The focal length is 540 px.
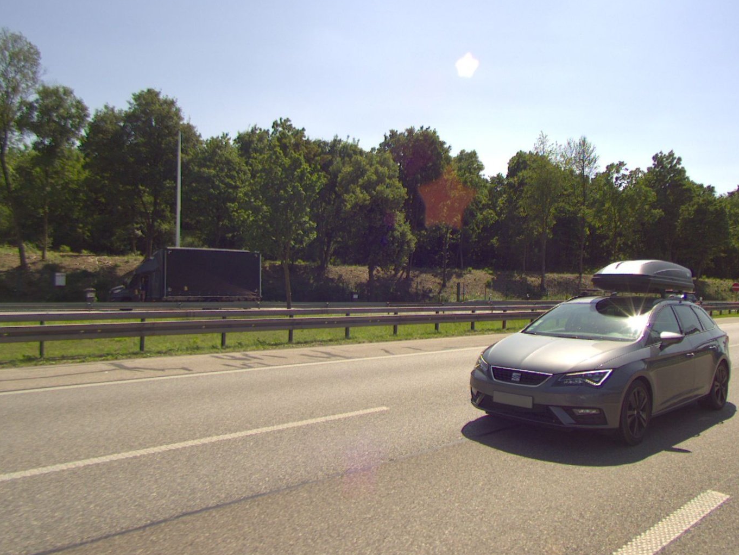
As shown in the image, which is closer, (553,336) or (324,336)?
(553,336)

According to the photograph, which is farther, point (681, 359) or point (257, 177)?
point (257, 177)

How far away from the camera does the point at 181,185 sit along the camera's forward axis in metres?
44.5

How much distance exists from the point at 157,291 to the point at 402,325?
18.1 meters

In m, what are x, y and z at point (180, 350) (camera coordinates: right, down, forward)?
(-4.30, 1.59, 12.19)

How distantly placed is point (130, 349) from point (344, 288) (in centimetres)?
3841

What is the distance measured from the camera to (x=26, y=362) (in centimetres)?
1017

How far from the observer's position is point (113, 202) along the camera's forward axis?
5109cm

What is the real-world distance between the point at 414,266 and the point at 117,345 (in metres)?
52.0

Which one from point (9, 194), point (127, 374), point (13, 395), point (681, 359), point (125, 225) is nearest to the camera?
point (681, 359)

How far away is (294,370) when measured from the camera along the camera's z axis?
9767 mm

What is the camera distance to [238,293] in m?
34.8

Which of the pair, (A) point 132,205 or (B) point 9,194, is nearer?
(B) point 9,194

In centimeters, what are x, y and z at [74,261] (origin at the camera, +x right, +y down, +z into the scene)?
(-2456, -131, 4463)

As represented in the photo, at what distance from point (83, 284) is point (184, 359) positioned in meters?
35.9

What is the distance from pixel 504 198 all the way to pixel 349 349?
62172 mm

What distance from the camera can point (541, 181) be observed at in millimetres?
59551

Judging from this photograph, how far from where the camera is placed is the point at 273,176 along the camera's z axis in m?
23.5

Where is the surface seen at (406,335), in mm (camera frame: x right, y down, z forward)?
(1162, 1734, 16750)

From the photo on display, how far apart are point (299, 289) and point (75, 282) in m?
18.3

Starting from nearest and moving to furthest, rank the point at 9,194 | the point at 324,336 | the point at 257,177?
the point at 324,336, the point at 257,177, the point at 9,194

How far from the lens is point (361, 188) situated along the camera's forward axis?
5197cm

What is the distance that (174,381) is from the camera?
335 inches
